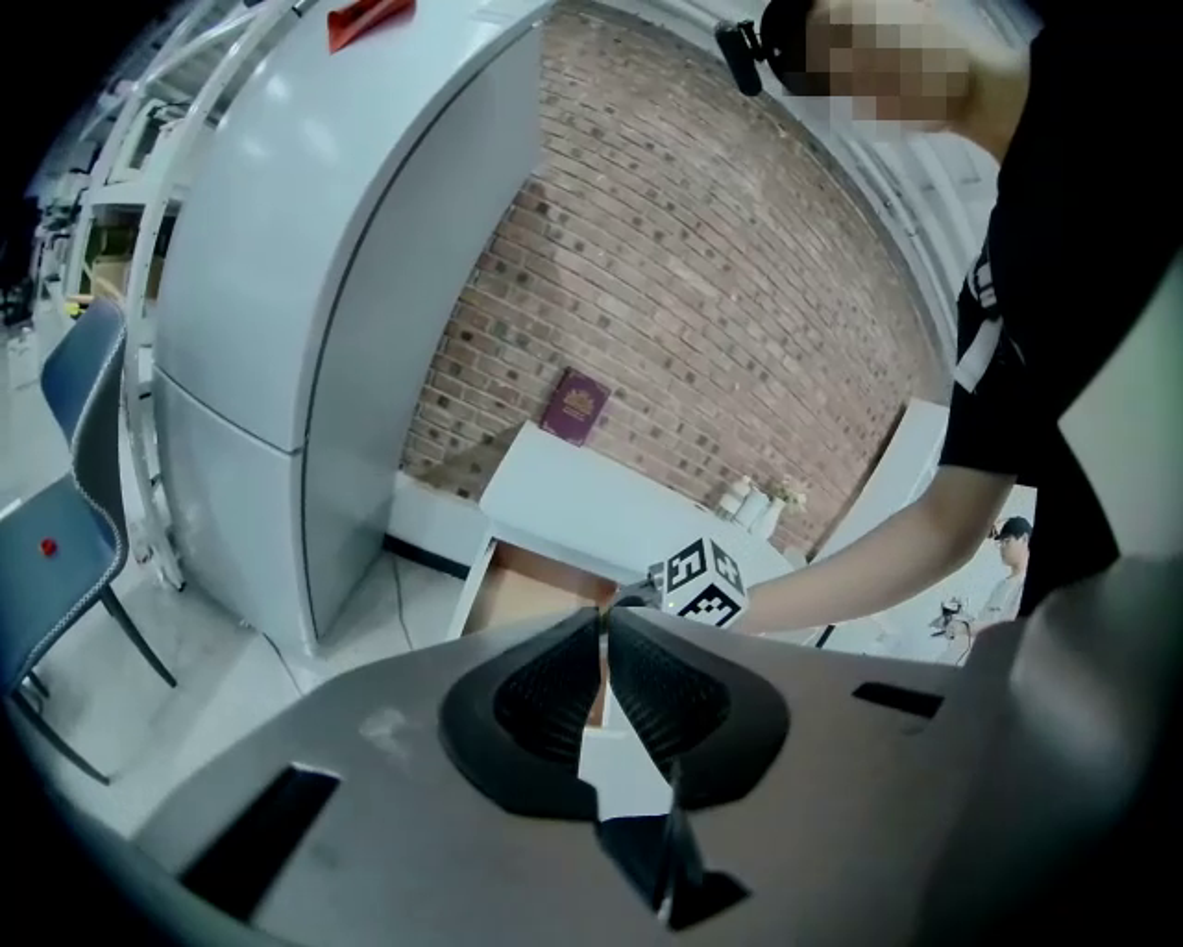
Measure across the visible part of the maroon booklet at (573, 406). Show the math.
Physical span: about 16.3 cm
Edges: (552, 396), (596, 418)
Apparent span = sqrt((596 - 552)^2 + (418 - 396)^2) = 49 px
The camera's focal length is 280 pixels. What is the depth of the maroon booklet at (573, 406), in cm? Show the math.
Depth = focal length * physical span / apparent span = 280 * 16.3 / 49 = 93.1 cm
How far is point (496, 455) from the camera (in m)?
0.959
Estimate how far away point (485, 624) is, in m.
0.486
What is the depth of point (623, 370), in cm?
91.4
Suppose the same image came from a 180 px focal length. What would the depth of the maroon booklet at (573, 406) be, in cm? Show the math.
Depth = focal length * physical span / apparent span = 180 * 16.3 / 49 = 59.9 cm
